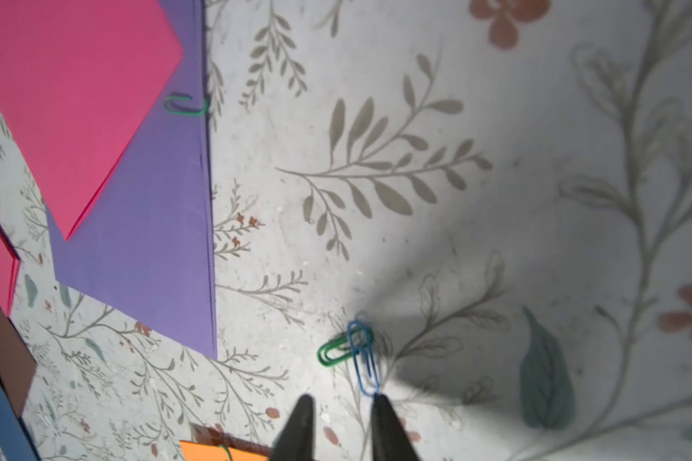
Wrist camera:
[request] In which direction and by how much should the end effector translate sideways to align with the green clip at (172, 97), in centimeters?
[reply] 7.2 cm to the left
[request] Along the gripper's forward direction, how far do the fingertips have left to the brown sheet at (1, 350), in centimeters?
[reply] 15.2 cm
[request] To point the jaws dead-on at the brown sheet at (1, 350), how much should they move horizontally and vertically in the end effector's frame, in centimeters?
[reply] 34.8 cm to the left, 13.1 cm down
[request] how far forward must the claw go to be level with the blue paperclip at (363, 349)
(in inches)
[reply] 0.6 in
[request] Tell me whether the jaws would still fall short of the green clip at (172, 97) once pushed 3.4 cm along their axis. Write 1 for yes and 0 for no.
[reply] 1
